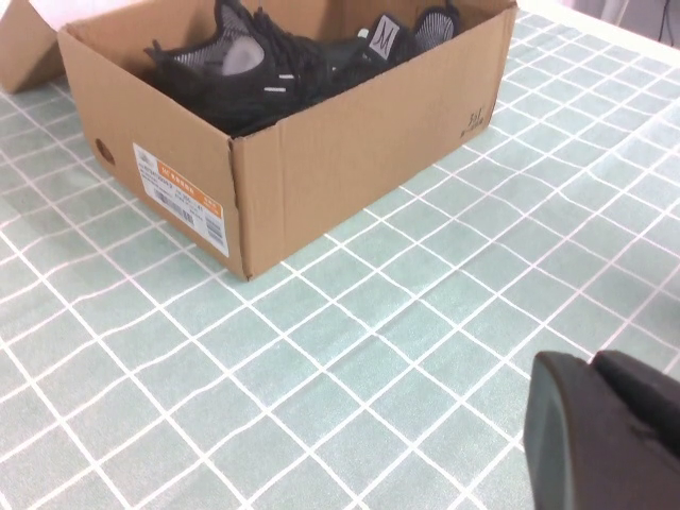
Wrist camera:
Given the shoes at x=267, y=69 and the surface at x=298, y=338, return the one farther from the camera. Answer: shoes at x=267, y=69
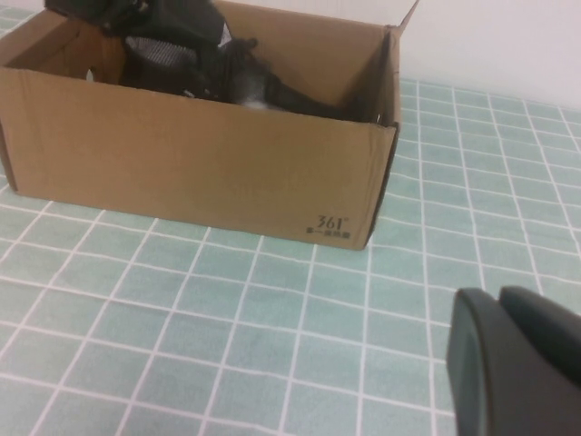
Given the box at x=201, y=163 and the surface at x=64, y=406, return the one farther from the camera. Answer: box at x=201, y=163
